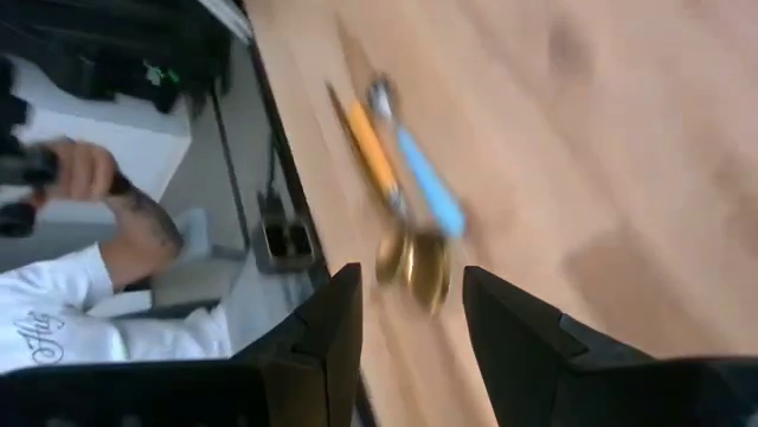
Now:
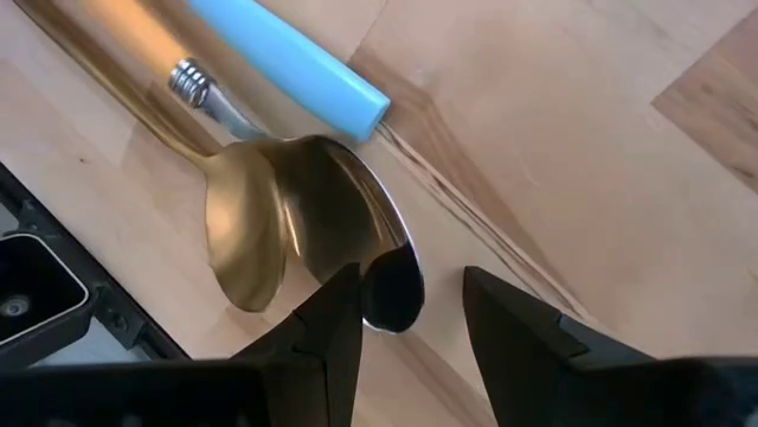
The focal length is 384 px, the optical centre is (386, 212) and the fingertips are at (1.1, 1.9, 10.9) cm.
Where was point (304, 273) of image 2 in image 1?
[407, 289]
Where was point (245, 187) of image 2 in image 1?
[396, 238]
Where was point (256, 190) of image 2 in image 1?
[399, 241]
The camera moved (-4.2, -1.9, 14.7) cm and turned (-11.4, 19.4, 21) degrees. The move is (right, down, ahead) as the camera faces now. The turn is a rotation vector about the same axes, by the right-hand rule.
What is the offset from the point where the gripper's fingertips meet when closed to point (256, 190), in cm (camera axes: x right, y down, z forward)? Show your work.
Match in image 1: (399, 241)
Lens distortion: small, but the point shifts too little to triangulate reliably
Depth ~ 11.4 cm
Right of the camera = (x - centre x) * depth / focal length = (256 - 386) * 11.4 / 384 = -3.9 cm
Down from the camera = (y - centre y) * depth / focal length = (190 - 212) * 11.4 / 384 = -0.7 cm
From the fingertips = (right, down, depth) - fingertips = (-3.9, -0.7, 11.4) - (1.1, 1.9, 10.9) = (-5.0, -2.6, 0.5) cm
Between the fingers? no
